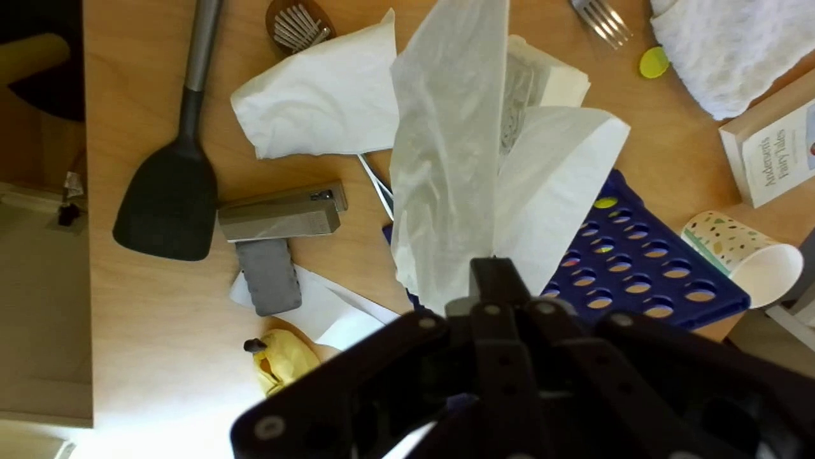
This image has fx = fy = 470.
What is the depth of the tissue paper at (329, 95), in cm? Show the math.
True span ≈ 11.6 cm
Edge pixels: (307, 48), (356, 153)
Apparent span = √((356 - 307)² + (153 - 48)²) = 116 px
Distance = focal length × true span / apparent span = 470 × 11.6 / 116 = 47.0 cm
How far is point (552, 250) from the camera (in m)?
0.228
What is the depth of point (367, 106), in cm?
46.2
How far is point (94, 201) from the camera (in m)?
0.504
